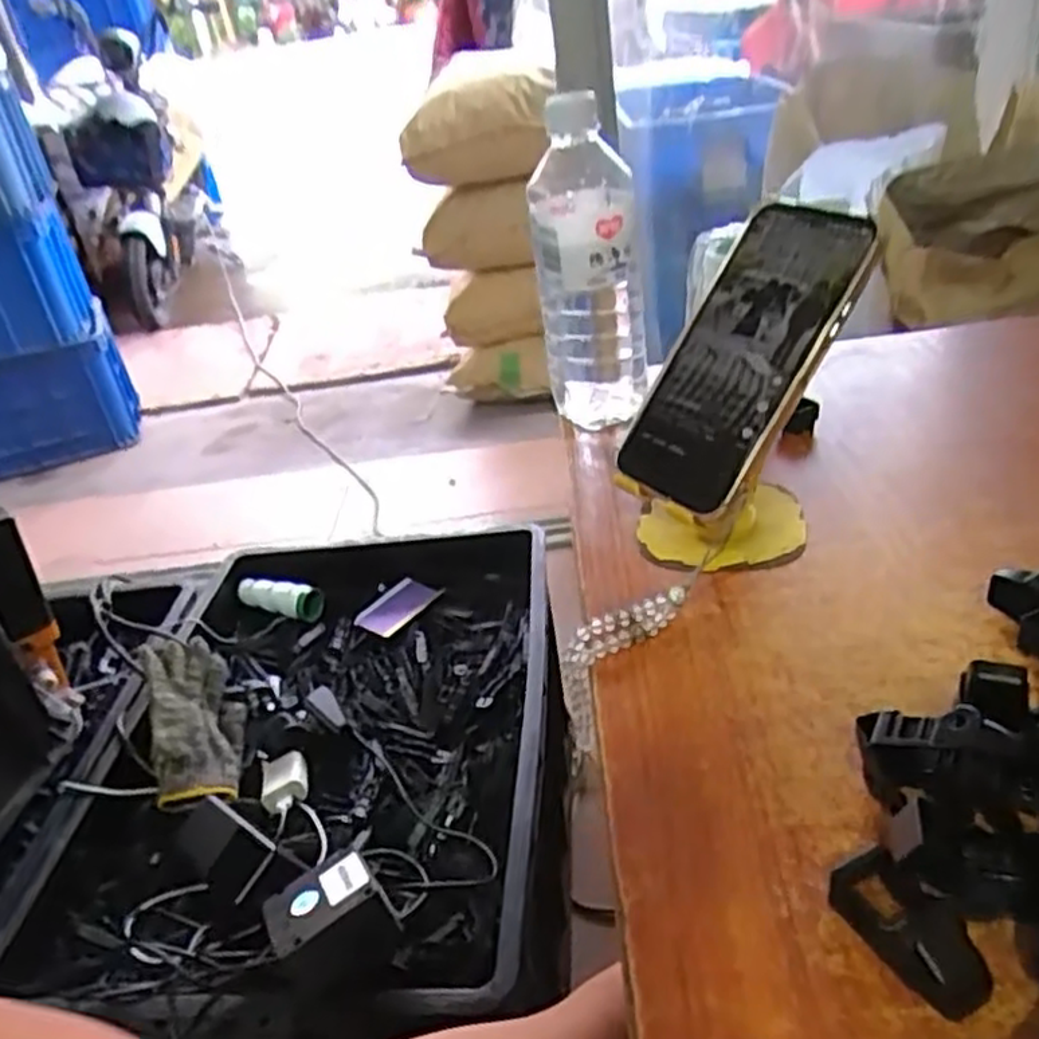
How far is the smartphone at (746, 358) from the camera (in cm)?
44.9
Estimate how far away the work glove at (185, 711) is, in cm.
86.4
